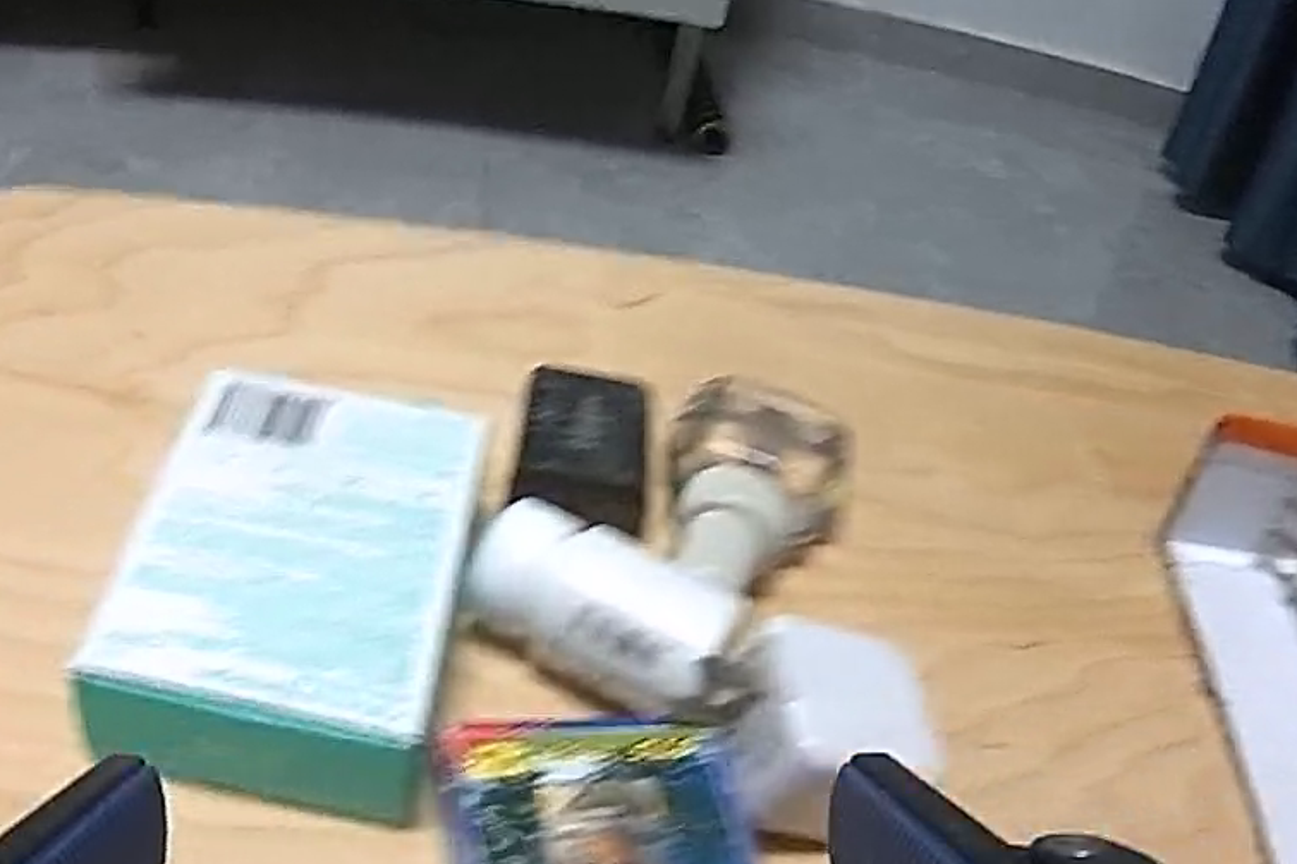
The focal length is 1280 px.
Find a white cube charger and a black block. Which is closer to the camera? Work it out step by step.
White cube charger: at (844, 720), depth ≈ 23.9 cm
Black block: at (586, 437), depth ≈ 30.9 cm
Compare the depths: 23.9 < 30.9
Answer: white cube charger
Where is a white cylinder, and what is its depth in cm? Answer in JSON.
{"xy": [603, 626], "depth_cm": 25.6}
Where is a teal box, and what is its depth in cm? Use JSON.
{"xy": [286, 574], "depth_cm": 24.4}
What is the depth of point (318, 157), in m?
1.28
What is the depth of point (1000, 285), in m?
1.28
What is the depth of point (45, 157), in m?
1.22
